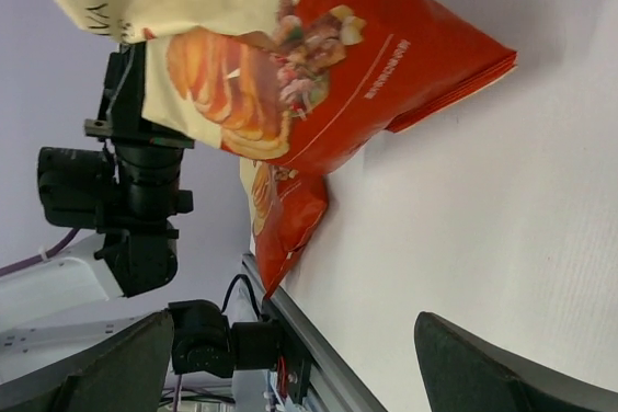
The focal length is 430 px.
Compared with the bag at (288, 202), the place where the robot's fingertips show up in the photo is lower.
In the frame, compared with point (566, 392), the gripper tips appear higher.
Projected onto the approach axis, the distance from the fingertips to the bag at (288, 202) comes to 26.9 centimetres.
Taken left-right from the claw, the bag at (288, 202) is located 0.6 centimetres left.
